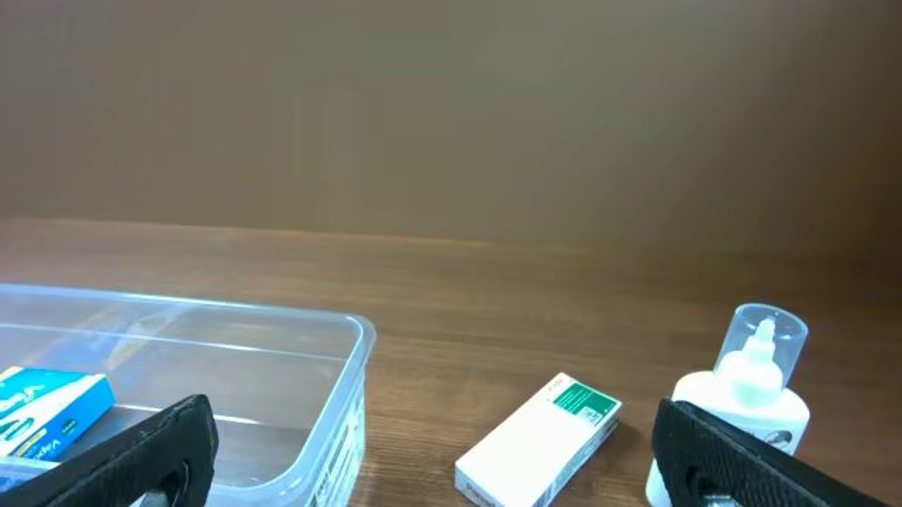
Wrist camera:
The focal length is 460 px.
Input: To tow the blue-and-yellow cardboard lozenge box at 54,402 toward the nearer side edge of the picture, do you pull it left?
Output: yes
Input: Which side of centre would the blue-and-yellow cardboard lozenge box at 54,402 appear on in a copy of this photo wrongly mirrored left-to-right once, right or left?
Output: right
